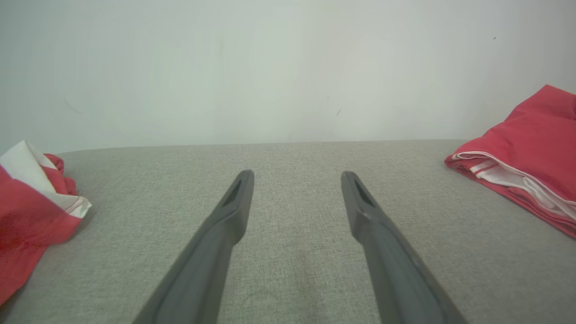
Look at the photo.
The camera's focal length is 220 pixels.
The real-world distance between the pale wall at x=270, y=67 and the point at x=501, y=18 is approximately 56.4 cm.
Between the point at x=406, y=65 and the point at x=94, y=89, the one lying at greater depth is the point at x=406, y=65.
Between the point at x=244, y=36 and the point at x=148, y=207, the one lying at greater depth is the point at x=244, y=36.
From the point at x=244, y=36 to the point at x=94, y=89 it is 32.5 cm.
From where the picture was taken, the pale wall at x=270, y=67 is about 45.9 cm away.
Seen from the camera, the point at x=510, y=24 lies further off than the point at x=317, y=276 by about 33.3 cm.
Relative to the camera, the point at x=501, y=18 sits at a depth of 47.9 cm.
